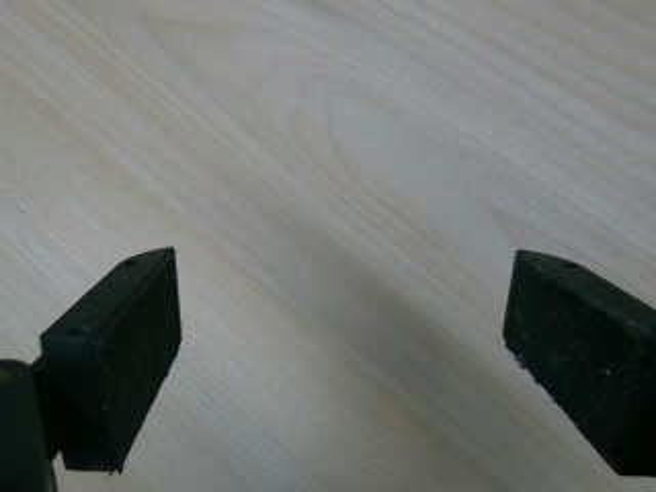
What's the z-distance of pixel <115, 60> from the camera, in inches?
7.0 in.
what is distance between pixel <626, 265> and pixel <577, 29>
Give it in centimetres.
8.4 cm.
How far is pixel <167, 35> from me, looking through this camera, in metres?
0.177 m.
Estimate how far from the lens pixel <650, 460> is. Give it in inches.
2.8 in.
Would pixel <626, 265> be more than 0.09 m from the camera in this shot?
Yes.
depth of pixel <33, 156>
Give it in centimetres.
17.6 cm.
